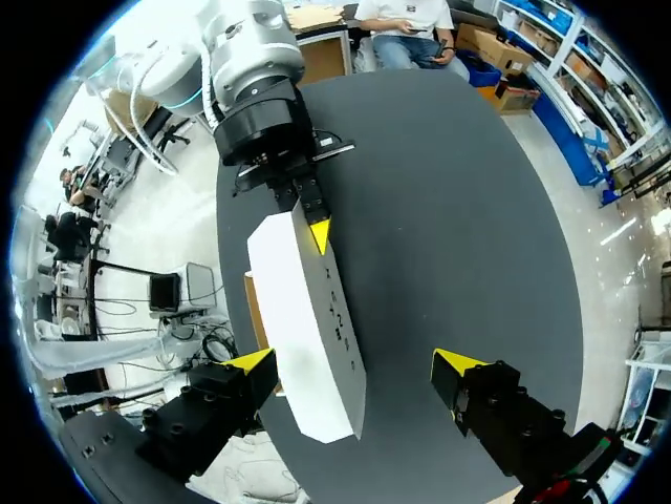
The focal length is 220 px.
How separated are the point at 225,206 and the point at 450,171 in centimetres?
44.6

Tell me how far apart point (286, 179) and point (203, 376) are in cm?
18.7

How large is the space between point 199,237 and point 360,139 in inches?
53.20

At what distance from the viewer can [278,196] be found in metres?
0.207

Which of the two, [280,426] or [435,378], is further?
[280,426]

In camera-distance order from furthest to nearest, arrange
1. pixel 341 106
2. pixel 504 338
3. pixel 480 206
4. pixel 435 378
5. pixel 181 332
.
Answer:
pixel 181 332 > pixel 341 106 > pixel 480 206 > pixel 504 338 > pixel 435 378

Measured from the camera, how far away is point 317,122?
0.398 meters

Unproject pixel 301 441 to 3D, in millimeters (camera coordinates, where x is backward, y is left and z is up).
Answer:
(-305, 91, -315)

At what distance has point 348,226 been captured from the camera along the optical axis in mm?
354

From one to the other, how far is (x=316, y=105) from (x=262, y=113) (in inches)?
15.67

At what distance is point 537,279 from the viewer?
1.013ft

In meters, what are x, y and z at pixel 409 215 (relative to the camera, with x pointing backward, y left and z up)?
(-0.348, -0.096, 0.087)

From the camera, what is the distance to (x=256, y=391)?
85mm

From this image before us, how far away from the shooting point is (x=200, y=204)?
50.59 inches

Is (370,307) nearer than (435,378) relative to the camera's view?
No

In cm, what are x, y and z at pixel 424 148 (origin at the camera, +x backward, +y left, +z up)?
(-36.7, -14.1, 23.3)

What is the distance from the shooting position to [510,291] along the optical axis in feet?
1.025

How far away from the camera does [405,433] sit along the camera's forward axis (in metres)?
0.292

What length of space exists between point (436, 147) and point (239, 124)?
14.85 inches

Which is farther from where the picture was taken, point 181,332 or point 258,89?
point 181,332

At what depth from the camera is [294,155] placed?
18.3cm

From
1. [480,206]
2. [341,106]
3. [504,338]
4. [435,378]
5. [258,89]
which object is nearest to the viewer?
[435,378]

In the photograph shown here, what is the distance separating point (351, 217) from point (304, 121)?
20.6cm
